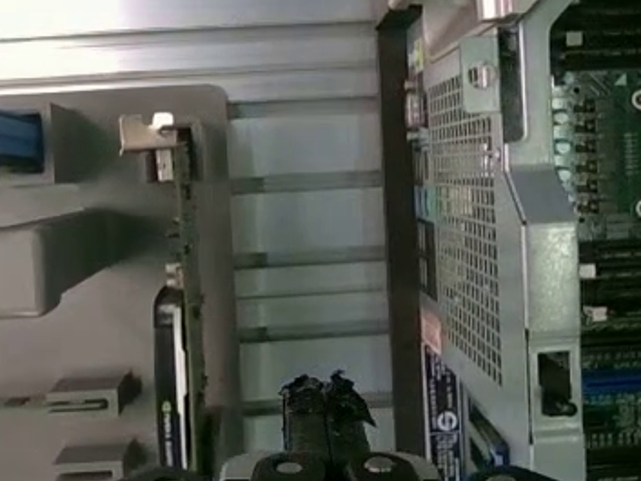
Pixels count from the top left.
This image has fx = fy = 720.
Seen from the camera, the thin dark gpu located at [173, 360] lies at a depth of thirty centimetres.
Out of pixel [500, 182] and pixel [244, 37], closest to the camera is pixel [500, 182].
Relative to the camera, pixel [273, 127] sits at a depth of thirty-seven centimetres.
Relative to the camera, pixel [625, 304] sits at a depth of thirty-seven centimetres.
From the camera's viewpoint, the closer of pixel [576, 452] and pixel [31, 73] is pixel [576, 452].
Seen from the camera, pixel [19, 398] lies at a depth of thirty-six centimetres.
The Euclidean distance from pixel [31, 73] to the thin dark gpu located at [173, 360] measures eighteen centimetres.
